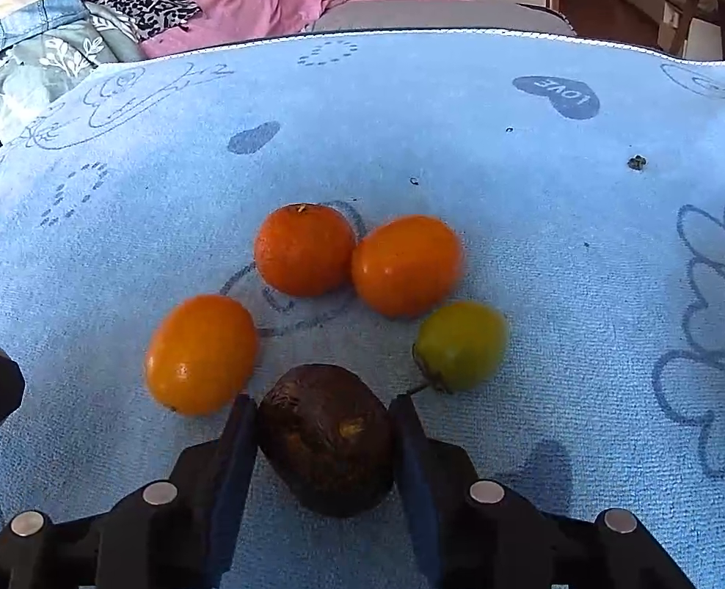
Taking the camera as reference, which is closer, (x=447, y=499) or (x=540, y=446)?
(x=447, y=499)

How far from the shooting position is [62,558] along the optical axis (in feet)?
0.186

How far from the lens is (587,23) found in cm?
274.5

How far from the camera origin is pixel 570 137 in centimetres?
23.6

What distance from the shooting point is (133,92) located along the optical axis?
0.359m

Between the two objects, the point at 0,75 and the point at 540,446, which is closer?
the point at 540,446

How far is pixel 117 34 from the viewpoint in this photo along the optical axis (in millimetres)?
823

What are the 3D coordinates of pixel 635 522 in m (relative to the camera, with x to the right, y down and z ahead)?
(0.055, 0.044, 0.068)

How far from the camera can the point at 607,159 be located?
22.0 cm

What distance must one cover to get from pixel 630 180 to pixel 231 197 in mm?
216

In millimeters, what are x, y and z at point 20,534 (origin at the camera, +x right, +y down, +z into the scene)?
(-60, 43, 55)

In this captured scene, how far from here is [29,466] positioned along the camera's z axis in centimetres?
13.4

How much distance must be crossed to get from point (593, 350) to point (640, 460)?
0.045 meters

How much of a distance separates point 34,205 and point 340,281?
0.813 feet

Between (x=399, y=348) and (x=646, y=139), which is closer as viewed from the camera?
(x=399, y=348)

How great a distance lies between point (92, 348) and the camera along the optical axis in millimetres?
171

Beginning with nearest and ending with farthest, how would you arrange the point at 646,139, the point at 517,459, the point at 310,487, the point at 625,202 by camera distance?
the point at 310,487, the point at 517,459, the point at 625,202, the point at 646,139

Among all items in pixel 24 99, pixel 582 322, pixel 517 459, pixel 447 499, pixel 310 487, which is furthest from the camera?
pixel 24 99

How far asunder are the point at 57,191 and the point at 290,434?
27.8cm

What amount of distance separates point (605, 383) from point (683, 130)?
0.214 m

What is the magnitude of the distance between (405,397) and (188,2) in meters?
1.368

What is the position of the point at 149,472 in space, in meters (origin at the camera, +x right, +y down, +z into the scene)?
(-0.072, 0.062, 0.134)

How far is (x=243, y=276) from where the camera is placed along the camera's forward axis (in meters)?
0.191
